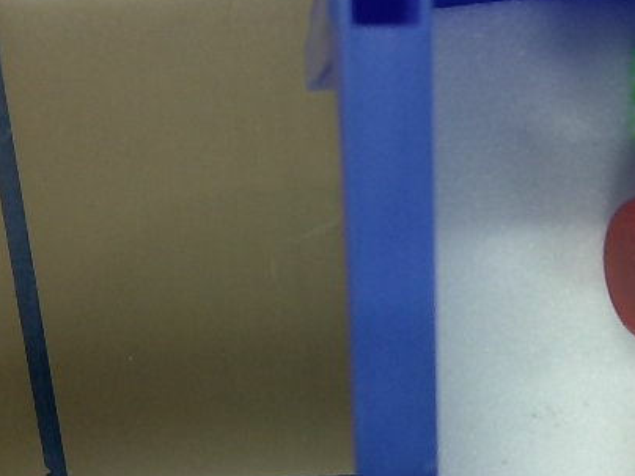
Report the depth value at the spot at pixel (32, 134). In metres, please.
Estimated at 0.338 metres.
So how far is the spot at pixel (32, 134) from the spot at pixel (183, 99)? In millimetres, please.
My estimate is 71 millimetres.
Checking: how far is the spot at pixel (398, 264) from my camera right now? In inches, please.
That's 3.7 inches.
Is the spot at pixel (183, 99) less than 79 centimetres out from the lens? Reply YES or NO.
YES
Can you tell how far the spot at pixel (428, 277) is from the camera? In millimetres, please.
Looks like 94 millimetres.
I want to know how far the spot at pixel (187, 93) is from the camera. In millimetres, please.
That's 330 millimetres.
